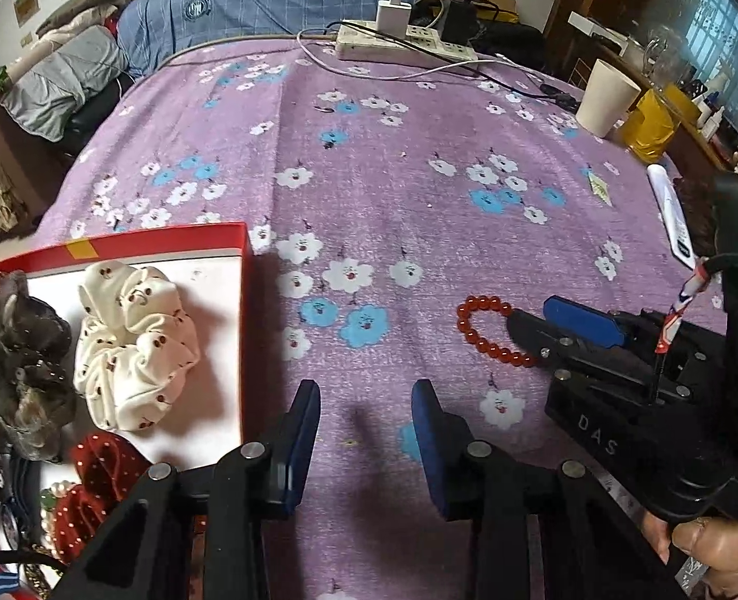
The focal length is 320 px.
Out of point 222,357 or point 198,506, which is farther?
point 222,357

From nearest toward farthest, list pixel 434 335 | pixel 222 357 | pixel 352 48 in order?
pixel 222 357 → pixel 434 335 → pixel 352 48

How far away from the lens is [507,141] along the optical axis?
0.863 feet

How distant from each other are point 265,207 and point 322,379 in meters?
0.12

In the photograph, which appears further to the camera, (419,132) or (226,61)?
(226,61)

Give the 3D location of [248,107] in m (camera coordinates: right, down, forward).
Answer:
(-0.118, -0.191, 0.256)

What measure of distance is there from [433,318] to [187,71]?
44.8 centimetres

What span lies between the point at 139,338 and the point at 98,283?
1.51 inches

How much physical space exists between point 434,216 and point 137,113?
351mm

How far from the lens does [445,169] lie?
0.761 ft

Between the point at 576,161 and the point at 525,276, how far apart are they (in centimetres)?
19.6

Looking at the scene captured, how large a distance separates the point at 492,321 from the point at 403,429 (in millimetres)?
81

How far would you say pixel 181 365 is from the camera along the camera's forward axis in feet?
0.42

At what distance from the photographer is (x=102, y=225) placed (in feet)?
0.60

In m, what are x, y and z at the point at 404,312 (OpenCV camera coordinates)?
(0.020, 0.007, 0.175)

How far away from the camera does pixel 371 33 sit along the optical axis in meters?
0.30

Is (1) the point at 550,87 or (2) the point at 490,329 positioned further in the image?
(1) the point at 550,87

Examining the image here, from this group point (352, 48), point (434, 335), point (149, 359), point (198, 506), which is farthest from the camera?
point (352, 48)

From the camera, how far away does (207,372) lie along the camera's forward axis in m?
0.14

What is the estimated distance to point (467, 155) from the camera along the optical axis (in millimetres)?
244

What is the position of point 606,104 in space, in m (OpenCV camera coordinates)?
(0.309, -0.258, 0.269)

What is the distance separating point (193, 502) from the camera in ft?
0.20

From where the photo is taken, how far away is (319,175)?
21.6cm
